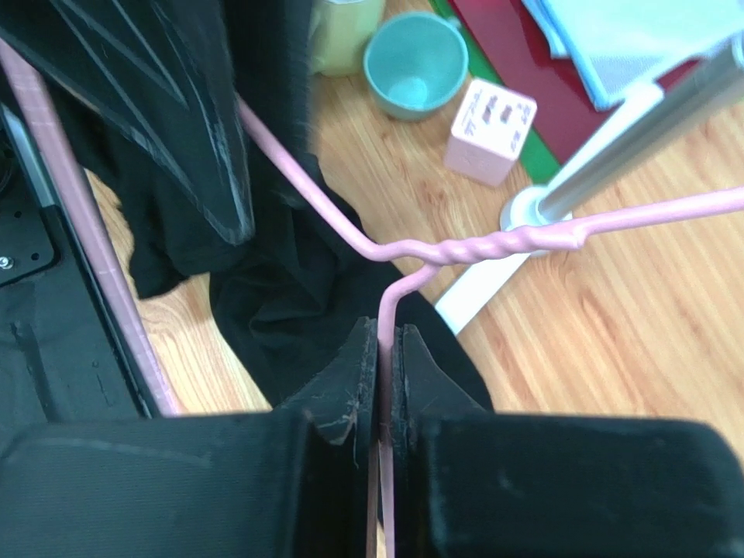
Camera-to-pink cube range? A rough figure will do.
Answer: 417 mm.
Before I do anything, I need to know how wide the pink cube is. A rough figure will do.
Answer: 60 mm.
